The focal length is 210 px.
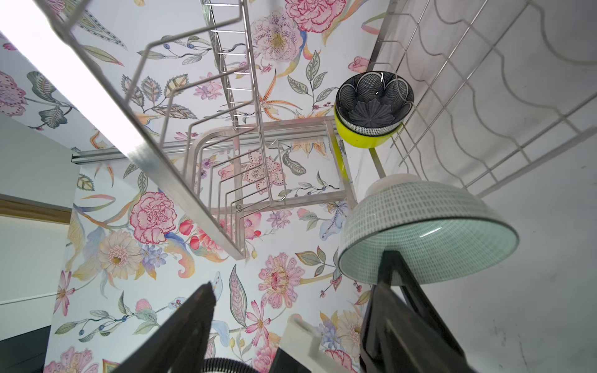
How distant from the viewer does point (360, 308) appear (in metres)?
0.652

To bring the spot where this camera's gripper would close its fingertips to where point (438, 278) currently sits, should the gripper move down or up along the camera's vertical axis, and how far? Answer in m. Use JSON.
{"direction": "down", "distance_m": 0.032}

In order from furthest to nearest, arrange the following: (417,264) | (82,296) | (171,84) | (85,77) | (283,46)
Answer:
(82,296)
(171,84)
(283,46)
(417,264)
(85,77)

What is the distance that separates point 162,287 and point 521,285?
795 millimetres

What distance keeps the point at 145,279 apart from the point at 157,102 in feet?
1.638

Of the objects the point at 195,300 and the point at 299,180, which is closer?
the point at 195,300

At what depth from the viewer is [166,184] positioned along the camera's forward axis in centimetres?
11.1

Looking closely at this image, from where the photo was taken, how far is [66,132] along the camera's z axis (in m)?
0.630

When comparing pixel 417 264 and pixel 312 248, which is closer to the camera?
pixel 417 264

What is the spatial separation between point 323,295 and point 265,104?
1.941 ft

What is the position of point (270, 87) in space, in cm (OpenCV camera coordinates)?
(-5.6, -23.7, 59.1)

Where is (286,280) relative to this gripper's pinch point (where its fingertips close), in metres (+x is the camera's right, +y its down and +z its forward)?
(-0.014, 0.258, 0.571)

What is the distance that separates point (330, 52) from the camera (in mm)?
511

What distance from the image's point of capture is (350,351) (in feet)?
2.023

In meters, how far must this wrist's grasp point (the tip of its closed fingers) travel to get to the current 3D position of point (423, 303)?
0.141

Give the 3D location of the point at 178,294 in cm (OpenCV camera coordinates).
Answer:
(-34.0, 33.5, 63.5)

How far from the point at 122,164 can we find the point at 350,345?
94.1cm

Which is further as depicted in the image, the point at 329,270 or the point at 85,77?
the point at 329,270

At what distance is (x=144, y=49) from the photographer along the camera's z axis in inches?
17.35

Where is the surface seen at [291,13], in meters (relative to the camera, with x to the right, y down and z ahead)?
(0.001, -0.308, 0.419)

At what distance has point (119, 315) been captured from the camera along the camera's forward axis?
0.607m

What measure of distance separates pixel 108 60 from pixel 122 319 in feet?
2.131

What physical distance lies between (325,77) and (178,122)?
0.468 meters

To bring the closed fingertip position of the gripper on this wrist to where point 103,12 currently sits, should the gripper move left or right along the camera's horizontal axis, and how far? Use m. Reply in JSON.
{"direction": "left", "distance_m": 0.333}

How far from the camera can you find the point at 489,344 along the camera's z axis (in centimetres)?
28.6

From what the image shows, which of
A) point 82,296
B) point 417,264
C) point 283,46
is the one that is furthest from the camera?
point 82,296

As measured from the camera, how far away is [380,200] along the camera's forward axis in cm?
14.0
